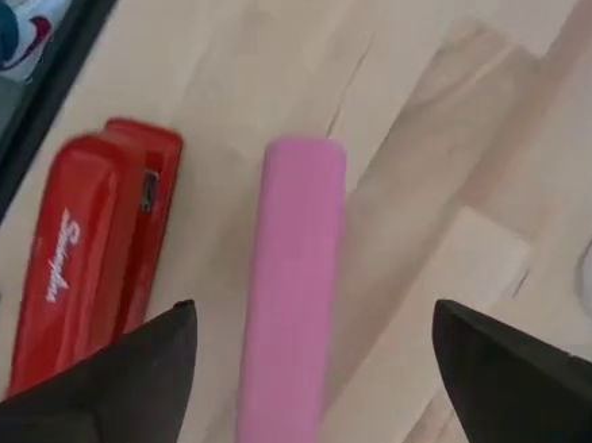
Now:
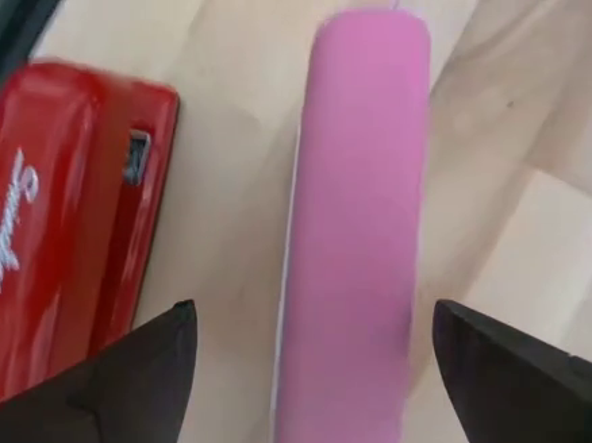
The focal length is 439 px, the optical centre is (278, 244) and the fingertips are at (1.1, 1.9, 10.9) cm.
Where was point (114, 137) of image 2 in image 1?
[131, 190]
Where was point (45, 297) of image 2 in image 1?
[84, 307]
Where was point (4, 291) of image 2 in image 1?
[58, 302]
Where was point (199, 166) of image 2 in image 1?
[197, 187]
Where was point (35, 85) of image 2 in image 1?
[75, 157]
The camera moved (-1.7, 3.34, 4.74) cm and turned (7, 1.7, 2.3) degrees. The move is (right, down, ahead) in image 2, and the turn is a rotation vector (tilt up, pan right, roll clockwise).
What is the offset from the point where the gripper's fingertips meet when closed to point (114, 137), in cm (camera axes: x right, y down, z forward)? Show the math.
In image 1: (131, 190)
Lens distortion: small
Corrected for the turn = (131, 190) rotated by (-7, -1.7, -2.3) degrees = (116, 250)
Shift in y = 250 - 137 = 113 px
Pixels from centre = 250 - 244 = 6 px
Depth = (focal length · move down - pixels from centre · move ahead) / shift = (439 · 3.34 - 6 · 4.74) / 113 = (1466.26 - 28.44) / 113 = 1437.82 / 113 = 12.7 cm
Right of the camera = (x - centre x) · depth / focal length = (114 - 278) · 12.7 / 439 = -4.7 cm
Down from the camera = (y - centre y) · depth / focal length = (137 - 244) · 12.7 / 439 = -3.1 cm
From the fingertips = (right, down, depth) - fingertips = (-4.7, -3.1, 12.7) - (1.1, 1.9, 10.9) = (-5.8, -5.0, 1.8) cm
Between the fingers? no
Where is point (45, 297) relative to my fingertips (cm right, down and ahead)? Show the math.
In image 1: (84, 307)
Lens distortion: small
Corrected for the turn = (84, 307) rotated by (-7, -1.7, -2.3) degrees = (67, 373)
Shift in y = 373 - 297 = 76 px
Pixels from centre = 373 - 244 = 129 px
Depth = (focal length · move down - pixels from centre · move ahead) / shift = (439 · 3.34 - 129 · 4.74) / 76 = (1466.26 - 611.46) / 76 = 854.8 / 76 = 11.2 cm
Right of the camera = (x - centre x) · depth / focal length = (45 - 278) · 11.2 / 439 = -5.9 cm
Down from the camera = (y - centre y) · depth / focal length = (297 - 244) · 11.2 / 439 = 1.4 cm
From the fingertips = (right, down, depth) - fingertips = (-5.9, 1.4, 11.2) - (1.1, 1.9, 10.9) = (-7.0, -0.5, 0.3) cm
Between the fingers? no
